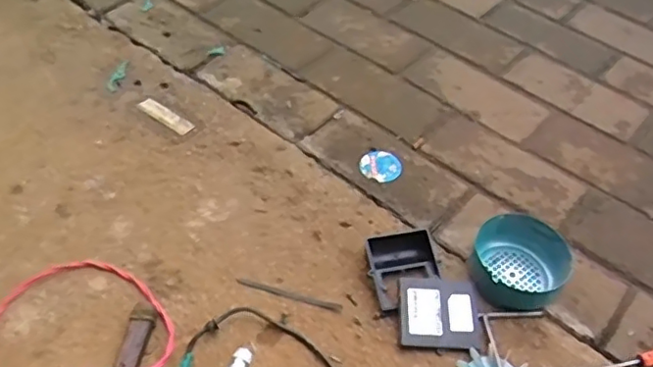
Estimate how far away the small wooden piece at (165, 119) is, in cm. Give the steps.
Opposite edges: (142, 101), (189, 131)
Physical size ~ 10.7 cm
Size in the image = sqrt((189 - 142)**2 + (131 - 101)**2) = 56 px
Focal length ~ 610 px
Distance = focal length * physical size / size in the image = 610 * 10.7 / 56 = 116.6 cm
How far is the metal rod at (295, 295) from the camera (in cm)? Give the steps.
Opposite edges: (236, 281), (341, 309)
Physical size ~ 16.3 cm
Size in the image = sqrt((341 - 236)**2 + (309 - 281)**2) = 109 px
Distance = focal length * physical size / size in the image = 610 * 16.3 / 109 = 91.2 cm
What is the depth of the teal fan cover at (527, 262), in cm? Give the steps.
Opposite edges: (468, 262), (574, 262)
Physical size ~ 16.5 cm
Size in the image = 574 - 468 = 106 px
Distance = focal length * physical size / size in the image = 610 * 16.5 / 106 = 95.0 cm
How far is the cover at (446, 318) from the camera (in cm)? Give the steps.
Opposite edges: (399, 313), (479, 313)
Physical size ~ 11.6 cm
Size in the image = 479 - 399 = 80 px
Distance = focal length * physical size / size in the image = 610 * 11.6 / 80 = 88.5 cm
